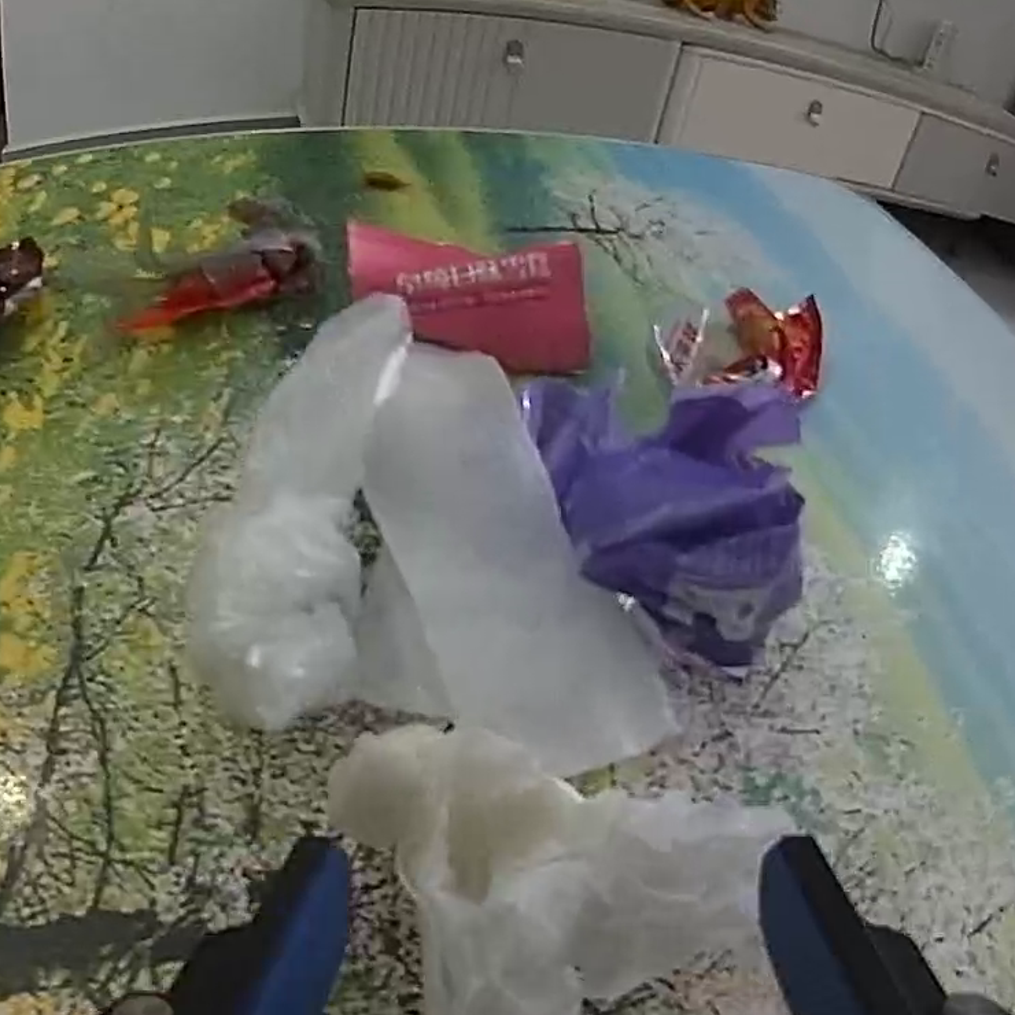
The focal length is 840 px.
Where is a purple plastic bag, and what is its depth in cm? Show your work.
Position in the image: (679, 520)
Edges: (564, 523), (798, 523)
Apparent size = 798 - 564 = 234 px
Real size ≈ 4.4 cm
Depth = focal length × real size / apparent size = 840 × 4.4 / 234 = 15.8 cm
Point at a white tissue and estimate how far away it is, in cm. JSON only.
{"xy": [557, 897], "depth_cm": 12.2}
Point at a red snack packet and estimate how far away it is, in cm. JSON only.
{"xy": [512, 303], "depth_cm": 22.8}
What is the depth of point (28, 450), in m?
0.193
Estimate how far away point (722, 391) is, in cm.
16.5
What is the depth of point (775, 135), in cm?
143.3
